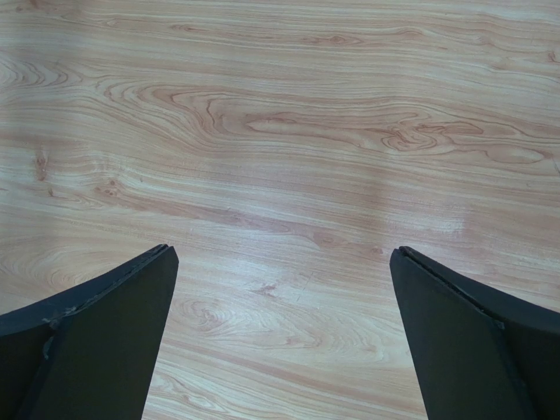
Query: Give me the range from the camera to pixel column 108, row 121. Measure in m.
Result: 0.390 metres.
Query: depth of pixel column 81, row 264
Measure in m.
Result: 0.405 metres.
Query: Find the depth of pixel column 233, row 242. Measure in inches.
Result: 14.4 inches.
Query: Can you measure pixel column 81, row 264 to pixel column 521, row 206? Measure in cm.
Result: 43.0 centimetres.
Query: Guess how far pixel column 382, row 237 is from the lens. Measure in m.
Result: 0.334 metres.
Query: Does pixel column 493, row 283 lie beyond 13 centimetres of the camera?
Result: Yep.
